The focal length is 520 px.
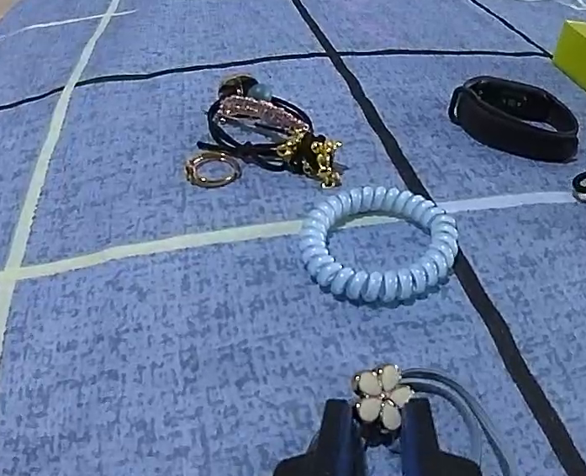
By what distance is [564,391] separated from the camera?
128 millimetres

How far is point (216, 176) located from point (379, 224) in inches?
2.77

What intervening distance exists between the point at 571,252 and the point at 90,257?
176 millimetres

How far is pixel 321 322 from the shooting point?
0.499ft

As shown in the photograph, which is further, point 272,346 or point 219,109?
point 219,109

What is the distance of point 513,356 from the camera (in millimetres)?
139

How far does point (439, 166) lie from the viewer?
21.3 cm

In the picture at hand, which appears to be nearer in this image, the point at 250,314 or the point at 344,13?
the point at 250,314

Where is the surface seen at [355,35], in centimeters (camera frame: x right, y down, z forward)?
(3.8, -13.7, 32.9)

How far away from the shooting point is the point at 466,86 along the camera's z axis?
0.239m

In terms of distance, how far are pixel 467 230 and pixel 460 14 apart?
0.912ft

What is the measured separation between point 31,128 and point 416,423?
0.817 ft

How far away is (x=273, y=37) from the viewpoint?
32.7 cm

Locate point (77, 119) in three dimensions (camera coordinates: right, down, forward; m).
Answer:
(-0.116, -0.064, 0.255)

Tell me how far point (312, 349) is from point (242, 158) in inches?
4.02

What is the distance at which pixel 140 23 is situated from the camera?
1.188 feet

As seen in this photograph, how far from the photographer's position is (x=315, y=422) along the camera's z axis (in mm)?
127

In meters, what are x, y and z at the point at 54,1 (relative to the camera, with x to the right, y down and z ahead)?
(-0.250, -0.241, 0.448)

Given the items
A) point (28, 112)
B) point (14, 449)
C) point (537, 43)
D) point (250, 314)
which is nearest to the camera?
point (14, 449)

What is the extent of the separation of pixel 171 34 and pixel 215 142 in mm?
157

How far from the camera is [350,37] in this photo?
32.6cm

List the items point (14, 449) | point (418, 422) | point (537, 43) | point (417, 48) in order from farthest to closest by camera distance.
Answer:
1. point (537, 43)
2. point (417, 48)
3. point (14, 449)
4. point (418, 422)
